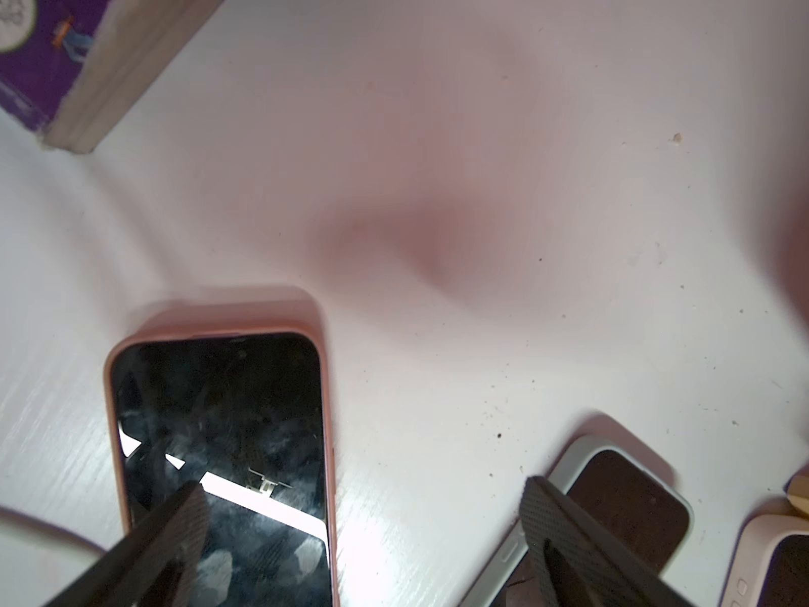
the phone at 218,399 lateral offset from jaws (cm) ... 5.2 left
wrist-cam vertical offset from the gripper's centerline to the phone at 218,399 (cm) ... 0.4 up
TCP advance needed to reach the phone at 218,399 (cm) ... 3.1
